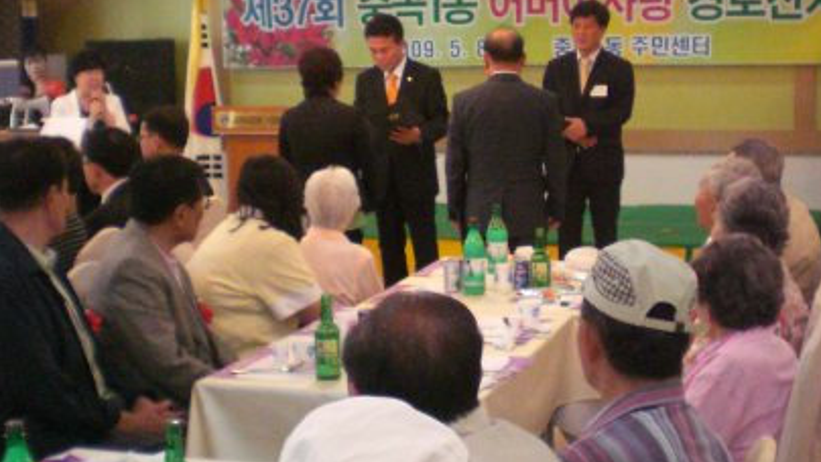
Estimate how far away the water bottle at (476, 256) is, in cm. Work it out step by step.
Opposite edges: (476, 226), (473, 296)
Actual span ≈ 23.6 cm
Span in the image = √((476 - 473)² + (296 - 226)²) = 70 px
Focal length ≈ 1430 px
Depth = focal length · actual span / span in the image = 1430 · 23.6 / 70 = 482.1 cm
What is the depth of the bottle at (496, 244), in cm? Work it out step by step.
Opposite edges: (496, 207), (500, 274)
Actual span ≈ 25.2 cm
Span in the image = √((500 - 496)² + (274 - 207)²) = 67 px
Depth = focal length · actual span / span in the image = 1430 · 25.2 / 67 = 537.9 cm
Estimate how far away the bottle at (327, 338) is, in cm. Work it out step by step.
Opposite edges: (325, 294), (328, 381)
Actual span ≈ 22.6 cm
Span in the image = √((328 - 325)² + (381 - 294)²) = 87 px
Depth = focal length · actual span / span in the image = 1430 · 22.6 / 87 = 371.5 cm
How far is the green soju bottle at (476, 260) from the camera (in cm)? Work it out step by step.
Opposite edges: (475, 226), (473, 295)
Actual span ≈ 23.7 cm
Span in the image = √((475 - 473)² + (295 - 226)²) = 69 px
Depth = focal length · actual span / span in the image = 1430 · 23.7 / 69 = 491.2 cm
